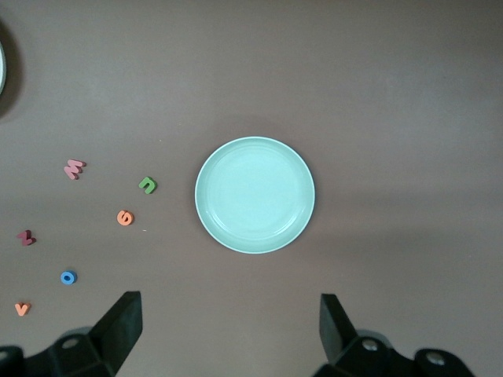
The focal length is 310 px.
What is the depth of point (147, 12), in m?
0.479
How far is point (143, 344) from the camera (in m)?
0.585
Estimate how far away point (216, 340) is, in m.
0.581
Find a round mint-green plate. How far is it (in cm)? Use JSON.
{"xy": [254, 184], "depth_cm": 52.1}
